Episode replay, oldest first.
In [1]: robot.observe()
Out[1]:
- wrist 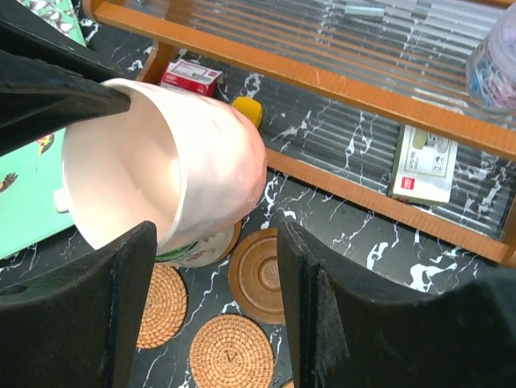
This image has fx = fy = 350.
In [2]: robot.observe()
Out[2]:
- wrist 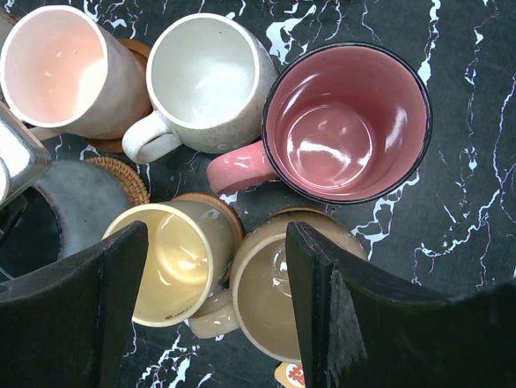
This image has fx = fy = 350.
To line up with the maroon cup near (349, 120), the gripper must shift right.
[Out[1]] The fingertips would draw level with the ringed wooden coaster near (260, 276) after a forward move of 9.6 cm.
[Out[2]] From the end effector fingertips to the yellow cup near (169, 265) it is 18.3 cm.
